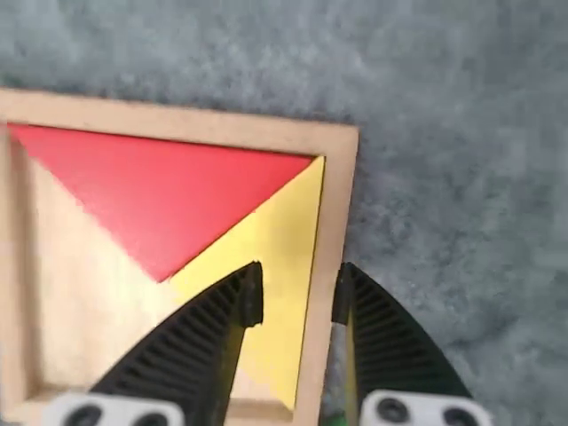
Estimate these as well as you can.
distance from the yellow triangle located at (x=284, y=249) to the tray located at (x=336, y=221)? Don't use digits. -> twenty millimetres
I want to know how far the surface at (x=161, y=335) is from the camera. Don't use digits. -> ninety-three millimetres
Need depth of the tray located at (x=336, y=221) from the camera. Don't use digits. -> one hundred thirty-four millimetres
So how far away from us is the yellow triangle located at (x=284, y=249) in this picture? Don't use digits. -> one hundred thirty-six millimetres
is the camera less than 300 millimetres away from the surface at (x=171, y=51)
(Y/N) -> Y
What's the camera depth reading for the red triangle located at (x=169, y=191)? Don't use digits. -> one hundred thirty millimetres
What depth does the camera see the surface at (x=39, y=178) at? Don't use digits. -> one hundred thirty-six millimetres
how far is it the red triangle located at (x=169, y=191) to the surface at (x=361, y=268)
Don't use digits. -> seventy-three millimetres
